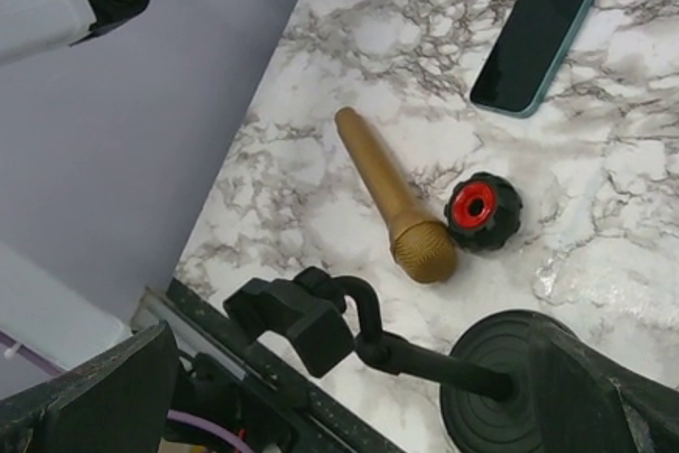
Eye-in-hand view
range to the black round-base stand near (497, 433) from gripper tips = 284 millimeters
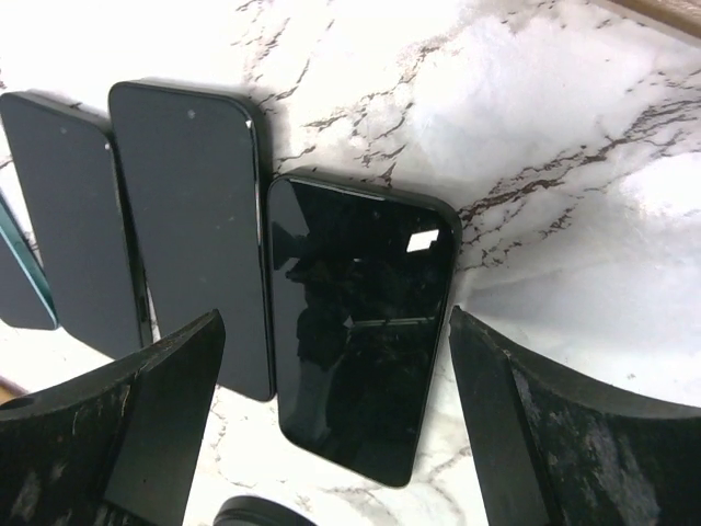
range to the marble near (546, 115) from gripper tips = 91 millimeters
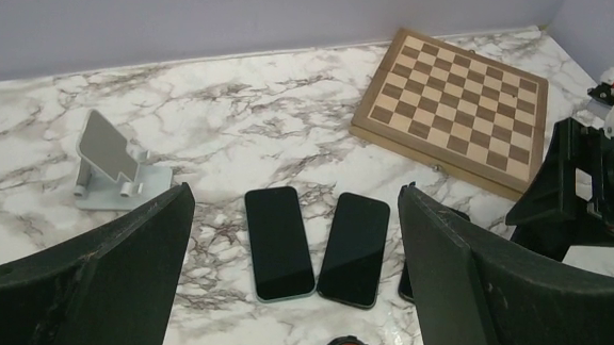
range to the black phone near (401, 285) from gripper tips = 397 millimeters
